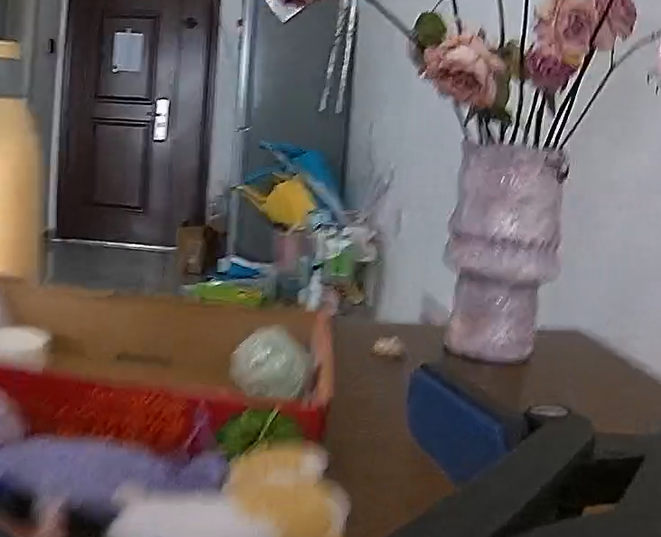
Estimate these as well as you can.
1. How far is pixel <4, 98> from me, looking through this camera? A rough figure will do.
64 centimeters.
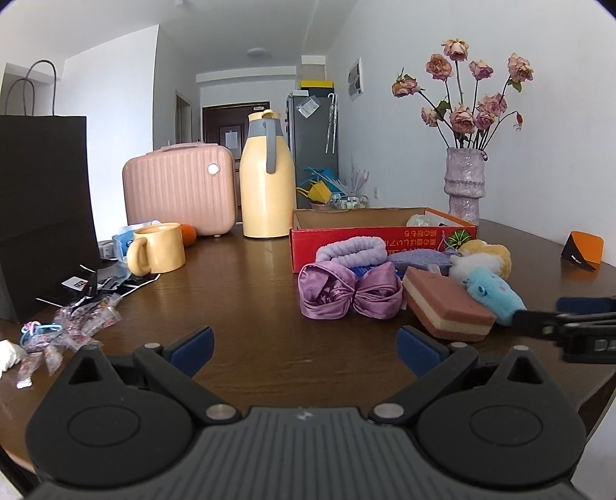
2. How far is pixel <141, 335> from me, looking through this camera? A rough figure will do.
28 centimeters.
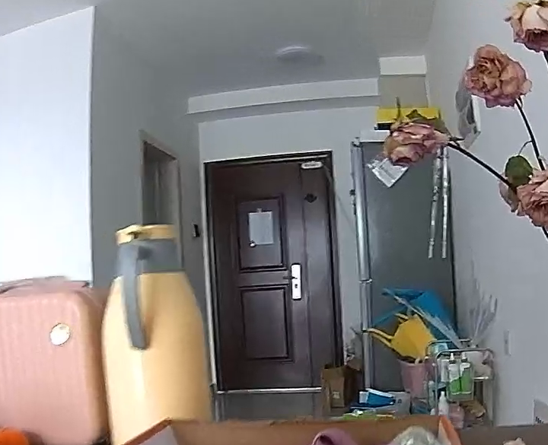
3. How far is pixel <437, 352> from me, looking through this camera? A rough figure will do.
243 centimeters.
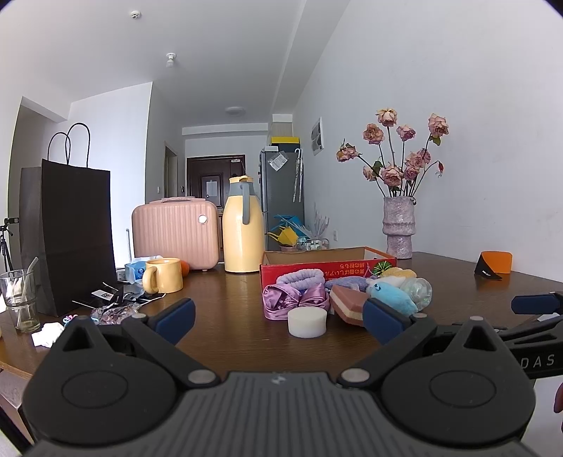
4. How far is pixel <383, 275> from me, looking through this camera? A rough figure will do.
56 centimeters.
